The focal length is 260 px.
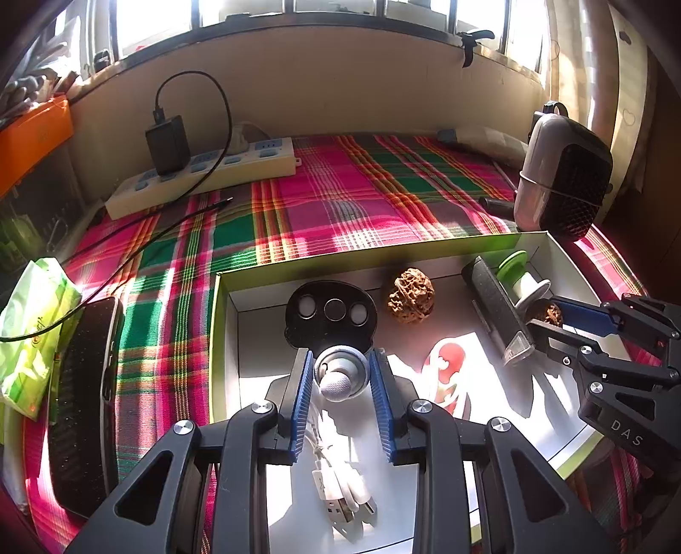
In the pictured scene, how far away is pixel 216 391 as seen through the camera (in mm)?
91

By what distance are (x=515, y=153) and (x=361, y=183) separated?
0.29 m

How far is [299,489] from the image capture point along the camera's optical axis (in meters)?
0.09

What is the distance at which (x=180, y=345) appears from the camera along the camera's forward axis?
0.449 ft

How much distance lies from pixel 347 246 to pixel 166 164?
0.25 metres

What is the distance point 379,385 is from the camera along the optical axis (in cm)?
9.2

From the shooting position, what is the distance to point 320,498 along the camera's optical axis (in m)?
0.09

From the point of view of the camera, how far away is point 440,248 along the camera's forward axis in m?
0.15

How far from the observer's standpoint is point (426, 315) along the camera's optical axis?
136mm

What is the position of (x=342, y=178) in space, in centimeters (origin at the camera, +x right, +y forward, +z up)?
(0.2, 27.1, 12.2)

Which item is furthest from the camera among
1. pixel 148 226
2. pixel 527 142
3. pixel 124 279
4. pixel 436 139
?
pixel 527 142

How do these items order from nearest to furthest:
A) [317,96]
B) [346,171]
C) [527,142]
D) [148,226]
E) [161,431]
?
1. [161,431]
2. [148,226]
3. [346,171]
4. [317,96]
5. [527,142]

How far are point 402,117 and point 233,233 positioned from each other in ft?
1.20

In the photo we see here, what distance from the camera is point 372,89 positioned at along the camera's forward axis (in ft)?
1.08

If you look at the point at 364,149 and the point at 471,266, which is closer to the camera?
the point at 471,266

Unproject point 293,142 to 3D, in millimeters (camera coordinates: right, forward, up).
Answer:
(-70, 346, 221)

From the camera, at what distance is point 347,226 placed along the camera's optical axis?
209 mm

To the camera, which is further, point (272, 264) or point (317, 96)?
point (317, 96)

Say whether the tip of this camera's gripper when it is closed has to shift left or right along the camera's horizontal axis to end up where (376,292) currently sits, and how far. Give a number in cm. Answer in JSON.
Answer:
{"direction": "right", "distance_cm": 2.2}

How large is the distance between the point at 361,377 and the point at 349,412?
0.069ft

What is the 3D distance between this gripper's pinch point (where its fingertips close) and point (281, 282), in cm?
5.1

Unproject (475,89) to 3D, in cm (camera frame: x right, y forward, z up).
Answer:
(25.9, 34.2, 38.2)

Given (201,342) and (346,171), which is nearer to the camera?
(201,342)

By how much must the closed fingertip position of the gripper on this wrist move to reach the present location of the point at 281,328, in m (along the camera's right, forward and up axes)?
(-0.033, 0.015, 0.013)

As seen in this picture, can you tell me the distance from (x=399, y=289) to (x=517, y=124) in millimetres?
590

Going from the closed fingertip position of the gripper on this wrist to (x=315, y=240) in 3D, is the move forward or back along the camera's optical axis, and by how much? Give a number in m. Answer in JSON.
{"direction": "forward", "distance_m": 0.067}

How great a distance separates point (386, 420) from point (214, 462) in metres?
0.06
